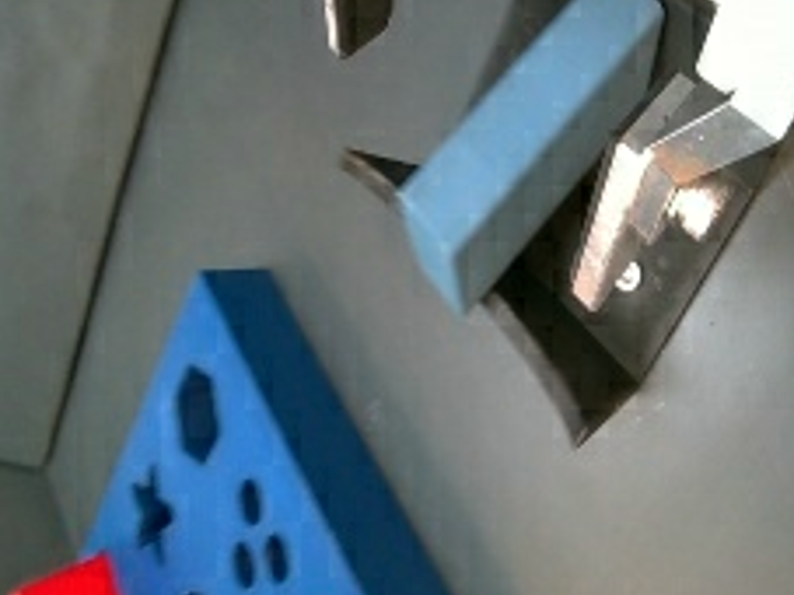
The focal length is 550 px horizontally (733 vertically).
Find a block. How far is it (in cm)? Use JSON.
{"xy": [498, 176], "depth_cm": 17.0}
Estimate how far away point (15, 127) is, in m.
0.410
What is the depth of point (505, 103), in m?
0.179
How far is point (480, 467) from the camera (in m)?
0.267
